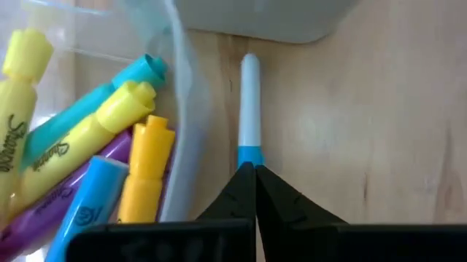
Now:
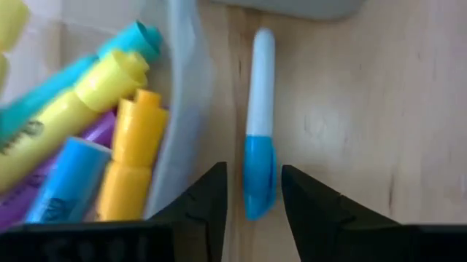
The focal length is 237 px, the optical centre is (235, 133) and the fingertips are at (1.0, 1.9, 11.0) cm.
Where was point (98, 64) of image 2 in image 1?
[114, 94]
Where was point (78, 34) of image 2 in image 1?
[90, 61]
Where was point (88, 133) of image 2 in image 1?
[108, 151]
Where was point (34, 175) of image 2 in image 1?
[62, 188]
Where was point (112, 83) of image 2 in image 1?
[127, 110]
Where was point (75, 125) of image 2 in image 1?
[96, 145]
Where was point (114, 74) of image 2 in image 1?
[128, 103]
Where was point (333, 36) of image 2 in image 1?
[309, 55]
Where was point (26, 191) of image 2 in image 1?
[56, 201]
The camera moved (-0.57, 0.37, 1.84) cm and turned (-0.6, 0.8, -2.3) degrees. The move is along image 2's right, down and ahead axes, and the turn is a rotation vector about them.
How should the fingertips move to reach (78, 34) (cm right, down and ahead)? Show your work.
Same point in image 1: (90, 61)
Lens distortion: small
Without the rotation = (90, 61) rotated by (0.6, -0.8, 2.3) degrees = (88, 52)
Disparity in y = 52 - 34 = 18 px
Pixels from centre = 52 - 133 = -81 px
Depth = (focal length * move down - pixels from centre * move ahead) / disparity = (237 * 0.37 - (-81) * 1.84) / 18 = (87.69 - (-149.04)) / 18 = 236.73 / 18 = 13.2 cm
Right of the camera ≈ -8.9 cm
Down from the camera ≈ -5.6 cm
From the fingertips = (right, down, depth) - fingertips = (-8.9, -5.6, 13.2) - (1.0, 1.9, 11.0) = (-9.9, -7.5, 2.2) cm
Between the fingers? no
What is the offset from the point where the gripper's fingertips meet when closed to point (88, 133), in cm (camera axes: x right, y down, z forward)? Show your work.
Same point in image 1: (108, 151)
Lens distortion: small, but the point shifts too little to triangulate reliably
Estimated depth ≈ 9.7 cm
Right of the camera = (x - centre x) * depth / focal length = (88 - 235) * 9.7 / 237 = -6.0 cm
Down from the camera = (y - centre y) * depth / focal length = (133 - 133) * 9.7 / 237 = 0.0 cm
From the fingertips = (right, down, depth) - fingertips = (-6.0, 0.0, 9.7) - (1.0, 1.9, 11.0) = (-7.0, -1.9, -1.3) cm
Between the fingers? no
